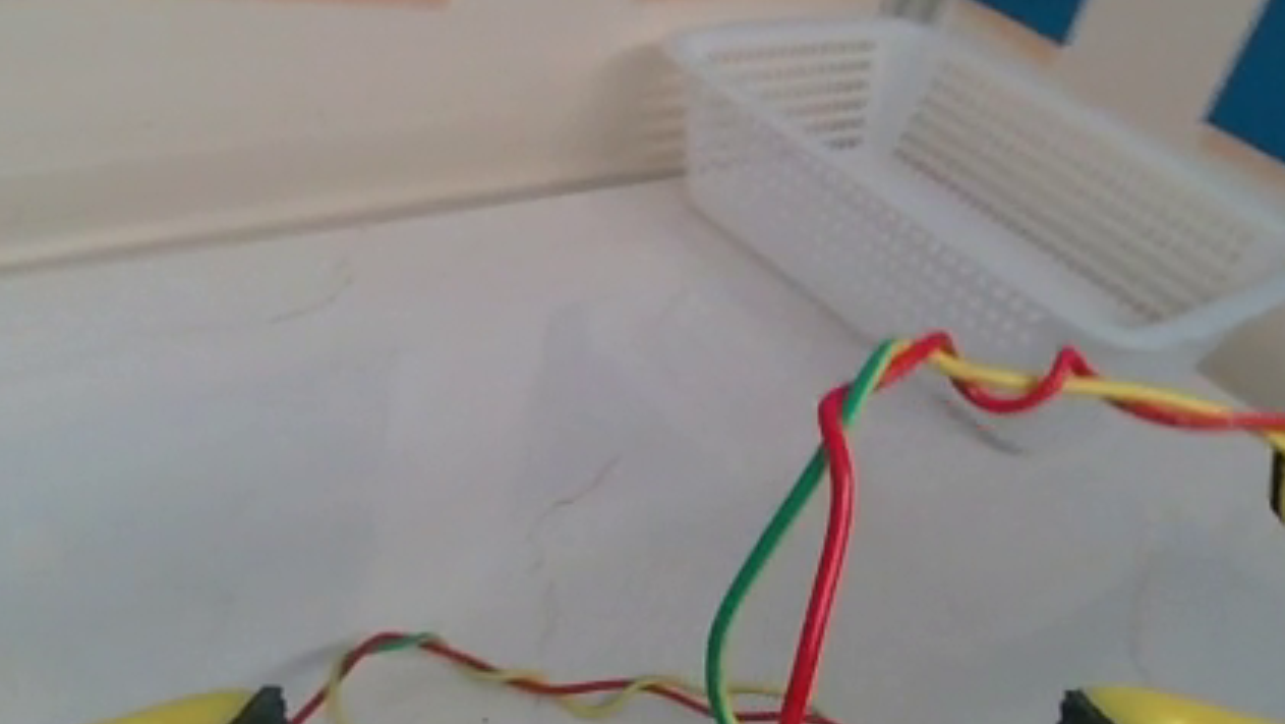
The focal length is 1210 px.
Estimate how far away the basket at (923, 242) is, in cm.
65.0
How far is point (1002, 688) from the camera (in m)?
0.48
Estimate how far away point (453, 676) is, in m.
0.42
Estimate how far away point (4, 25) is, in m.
0.52
